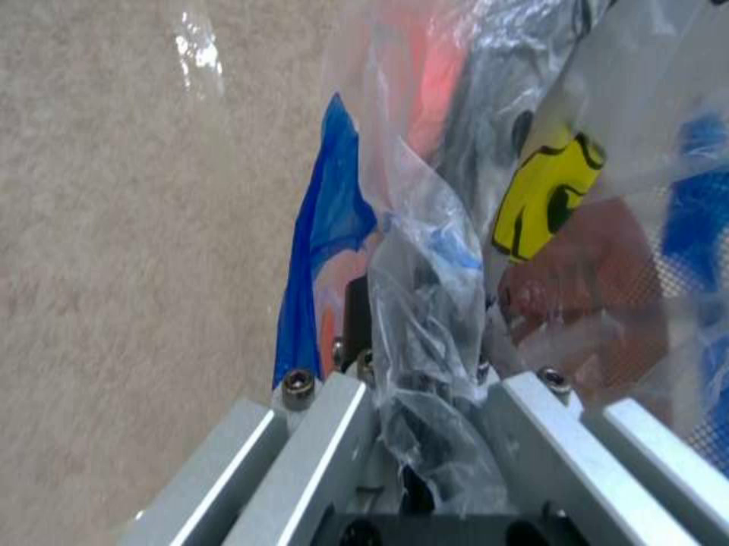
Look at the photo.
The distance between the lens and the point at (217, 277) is 40.6 cm.
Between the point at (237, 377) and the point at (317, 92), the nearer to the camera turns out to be the point at (237, 377).
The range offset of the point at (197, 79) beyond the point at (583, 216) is 25.4 cm.
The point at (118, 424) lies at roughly 35.1 cm from the camera.
